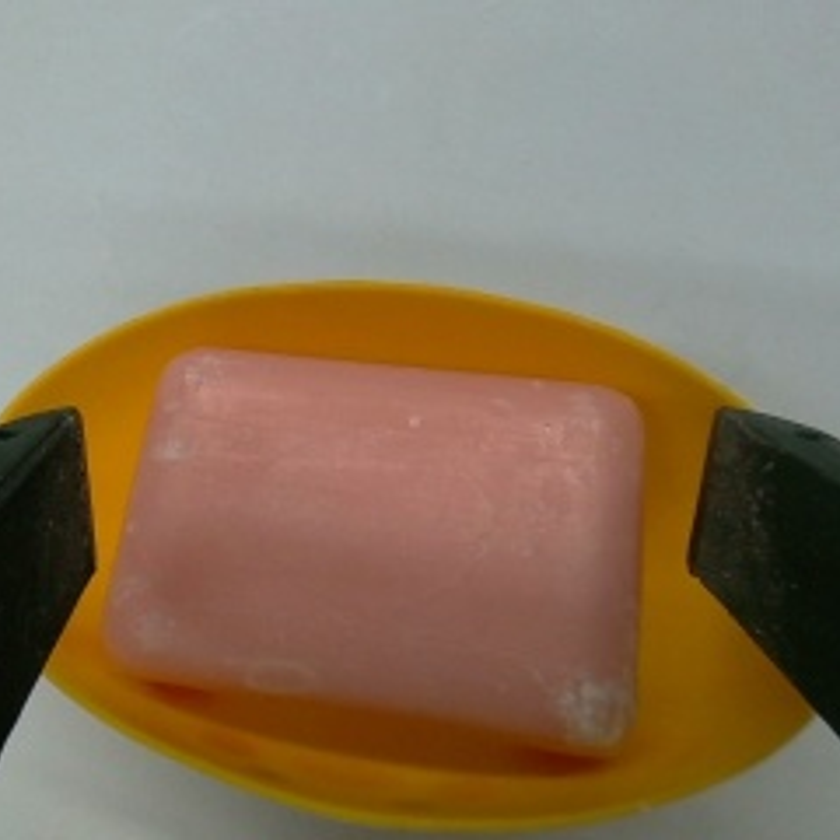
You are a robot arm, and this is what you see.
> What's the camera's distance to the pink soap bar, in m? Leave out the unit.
0.106
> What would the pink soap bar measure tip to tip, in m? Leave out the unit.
0.073
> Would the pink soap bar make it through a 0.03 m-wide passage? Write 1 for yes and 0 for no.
0
